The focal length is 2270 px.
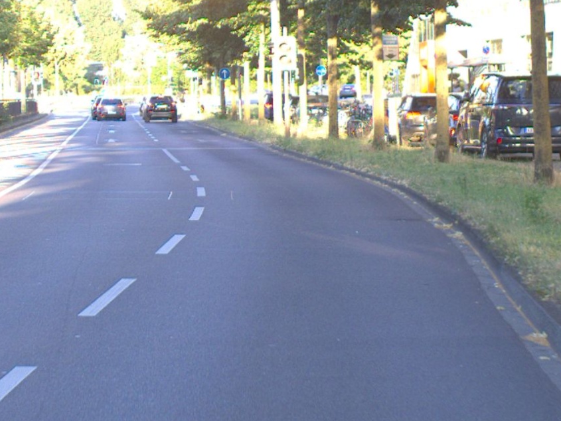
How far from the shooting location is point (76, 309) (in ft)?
50.4

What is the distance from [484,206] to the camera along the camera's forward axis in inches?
1006

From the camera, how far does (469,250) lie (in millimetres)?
21417

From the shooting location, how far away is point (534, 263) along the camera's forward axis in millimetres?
17732

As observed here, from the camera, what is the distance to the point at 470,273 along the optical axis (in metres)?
18.6

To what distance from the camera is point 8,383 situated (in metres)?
11.6
